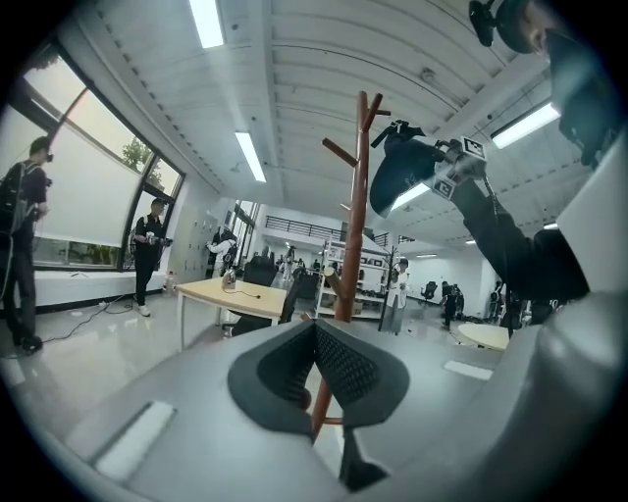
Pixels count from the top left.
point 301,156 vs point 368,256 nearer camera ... Point 301,156.
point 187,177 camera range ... 2.39 m.
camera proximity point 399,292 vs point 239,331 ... Point 239,331.
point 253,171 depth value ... 2.12 m.
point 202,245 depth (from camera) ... 2.82 m.
